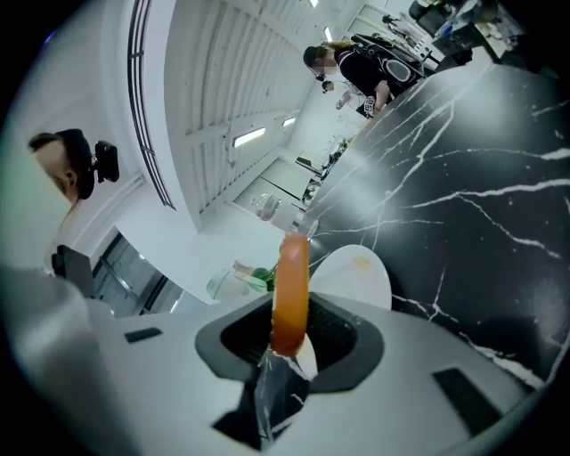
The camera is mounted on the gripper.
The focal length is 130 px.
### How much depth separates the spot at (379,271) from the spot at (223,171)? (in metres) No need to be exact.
I'd say 2.9 meters.

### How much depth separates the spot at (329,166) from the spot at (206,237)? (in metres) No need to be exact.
I'd say 1.2 meters.

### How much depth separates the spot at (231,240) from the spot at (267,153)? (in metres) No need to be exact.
I'd say 1.9 meters.

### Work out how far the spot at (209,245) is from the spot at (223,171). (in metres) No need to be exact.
They're about 1.8 meters apart.

